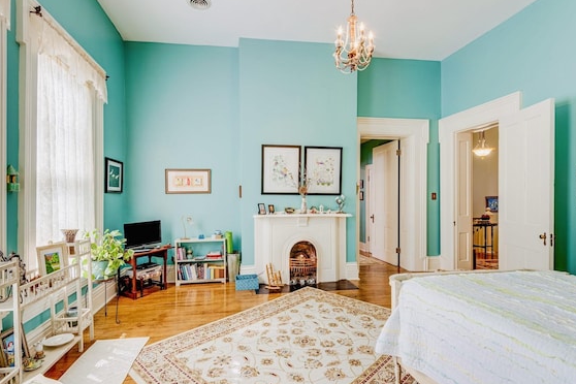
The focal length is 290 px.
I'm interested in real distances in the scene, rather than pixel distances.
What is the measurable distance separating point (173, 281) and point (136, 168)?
5.78ft

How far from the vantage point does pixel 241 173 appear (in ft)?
13.9

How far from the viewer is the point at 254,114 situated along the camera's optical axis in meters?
4.13

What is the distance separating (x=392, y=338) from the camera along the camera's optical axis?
1.74 m

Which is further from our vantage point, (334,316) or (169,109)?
(169,109)

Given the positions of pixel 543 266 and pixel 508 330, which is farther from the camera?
pixel 543 266

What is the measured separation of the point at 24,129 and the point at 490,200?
849 centimetres

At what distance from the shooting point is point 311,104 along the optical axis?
14.1 ft

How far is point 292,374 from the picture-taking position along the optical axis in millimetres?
1994

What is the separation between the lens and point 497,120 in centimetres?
390

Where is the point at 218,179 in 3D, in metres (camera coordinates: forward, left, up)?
(4.42, 1.09, 0.19)

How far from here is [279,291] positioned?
3805 millimetres

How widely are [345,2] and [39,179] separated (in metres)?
3.56

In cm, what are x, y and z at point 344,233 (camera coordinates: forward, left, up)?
(432, -83, -63)

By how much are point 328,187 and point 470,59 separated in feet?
9.05

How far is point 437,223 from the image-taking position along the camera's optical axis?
4882 millimetres

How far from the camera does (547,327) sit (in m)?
1.14

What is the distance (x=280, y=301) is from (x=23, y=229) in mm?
2531

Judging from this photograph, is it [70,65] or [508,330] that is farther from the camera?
[70,65]

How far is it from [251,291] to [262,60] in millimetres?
3251

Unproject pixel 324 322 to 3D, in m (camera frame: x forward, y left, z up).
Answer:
(2.83, -0.36, -1.30)

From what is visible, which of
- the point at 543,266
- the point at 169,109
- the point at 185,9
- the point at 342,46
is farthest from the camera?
the point at 169,109

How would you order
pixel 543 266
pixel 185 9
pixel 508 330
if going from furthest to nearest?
pixel 185 9 → pixel 543 266 → pixel 508 330
